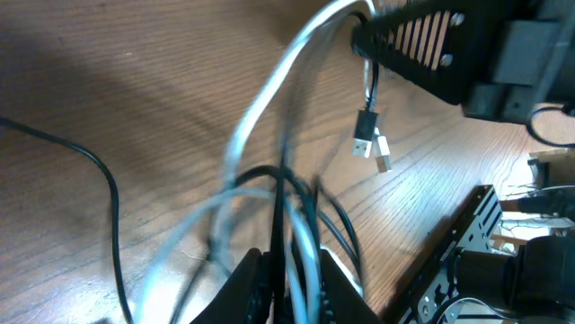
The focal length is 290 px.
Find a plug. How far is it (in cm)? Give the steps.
Location: (366, 121)
Opposite edges: (359, 155), (369, 110)
Size in the image = √((369 − 359)² + (155 − 110)²) = 46 px
Real size ≈ 3.4 cm
Depth = focal length × real size / size in the image = 290 × 3.4 / 46 = 21.4 cm
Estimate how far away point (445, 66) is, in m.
0.163
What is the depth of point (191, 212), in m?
0.221
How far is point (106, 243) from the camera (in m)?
0.188
